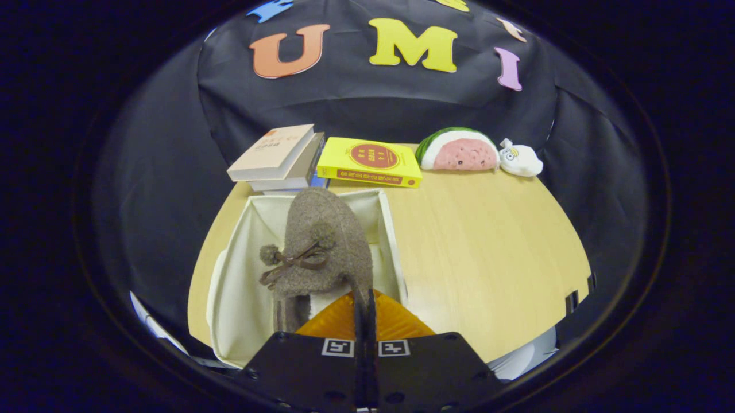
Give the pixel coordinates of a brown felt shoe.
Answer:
[324,246]

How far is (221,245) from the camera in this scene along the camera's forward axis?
0.307 meters

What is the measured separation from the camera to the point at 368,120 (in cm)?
68.9

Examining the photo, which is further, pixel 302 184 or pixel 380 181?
pixel 380 181

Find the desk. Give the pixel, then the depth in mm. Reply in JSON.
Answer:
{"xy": [488, 246], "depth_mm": 337}

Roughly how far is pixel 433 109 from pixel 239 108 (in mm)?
859

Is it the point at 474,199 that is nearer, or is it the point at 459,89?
the point at 474,199

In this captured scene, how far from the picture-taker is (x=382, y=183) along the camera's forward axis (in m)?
0.468

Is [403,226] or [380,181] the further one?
[380,181]

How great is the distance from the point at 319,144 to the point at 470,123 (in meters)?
0.696

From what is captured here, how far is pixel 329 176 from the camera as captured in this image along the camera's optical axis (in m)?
0.444

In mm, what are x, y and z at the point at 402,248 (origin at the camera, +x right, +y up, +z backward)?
(55, -83, -335)

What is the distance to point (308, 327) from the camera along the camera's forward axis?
80mm

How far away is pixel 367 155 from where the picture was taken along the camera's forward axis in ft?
1.584

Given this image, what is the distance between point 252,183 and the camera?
0.382 m

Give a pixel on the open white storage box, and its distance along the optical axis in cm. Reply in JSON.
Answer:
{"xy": [241, 297], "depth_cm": 15.8}

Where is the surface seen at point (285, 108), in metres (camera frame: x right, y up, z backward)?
(-0.364, 0.483, -0.591)

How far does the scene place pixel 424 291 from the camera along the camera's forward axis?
26.7 cm

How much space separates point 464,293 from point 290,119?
872mm

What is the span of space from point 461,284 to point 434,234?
0.429 ft
